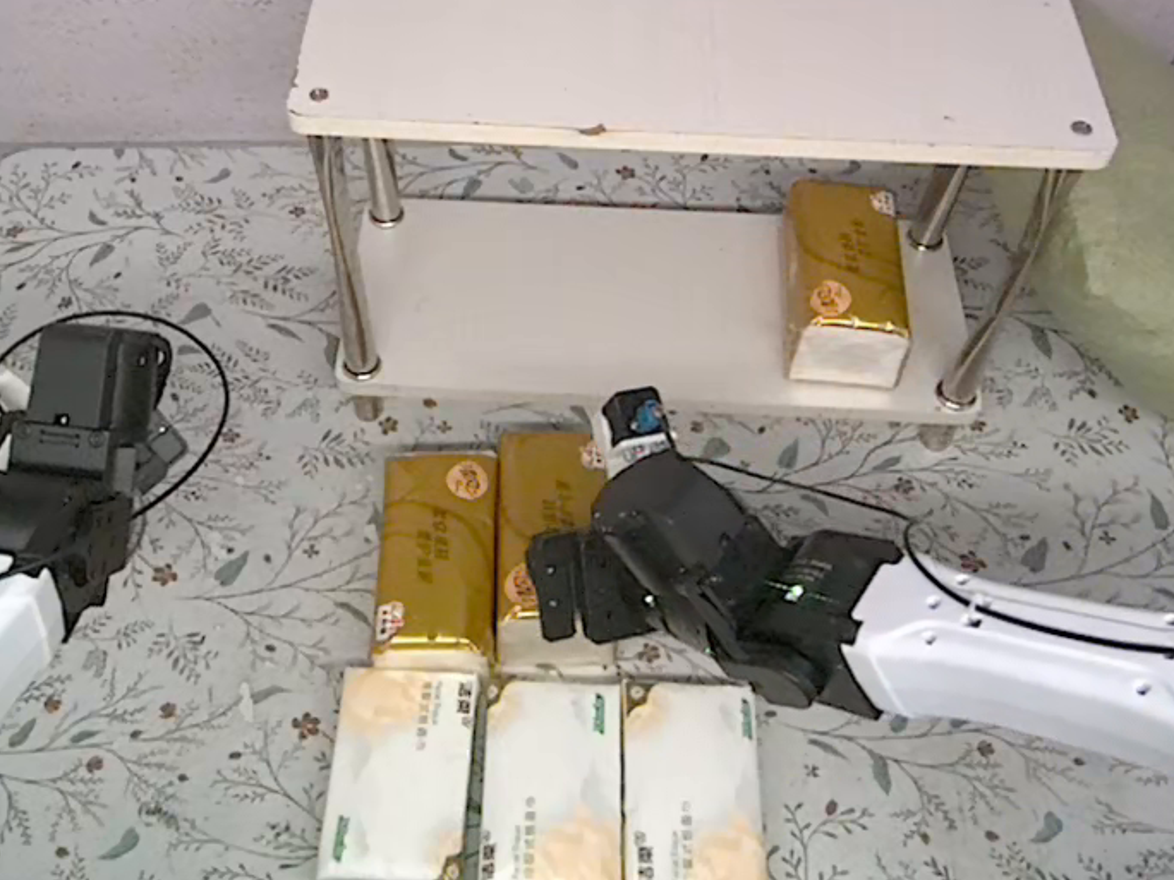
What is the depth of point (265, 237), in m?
1.173
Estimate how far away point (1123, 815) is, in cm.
84.9
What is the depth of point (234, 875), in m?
0.823
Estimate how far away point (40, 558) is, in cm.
54.8
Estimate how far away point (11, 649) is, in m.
0.525
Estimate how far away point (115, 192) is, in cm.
121.3
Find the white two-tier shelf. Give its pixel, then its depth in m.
(972, 48), 0.813 m
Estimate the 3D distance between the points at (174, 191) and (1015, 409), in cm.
77.6
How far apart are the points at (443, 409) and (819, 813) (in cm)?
41.5
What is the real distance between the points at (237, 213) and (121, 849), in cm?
56.0
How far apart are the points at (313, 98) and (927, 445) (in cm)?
57.6
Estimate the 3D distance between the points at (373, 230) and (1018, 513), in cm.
57.0
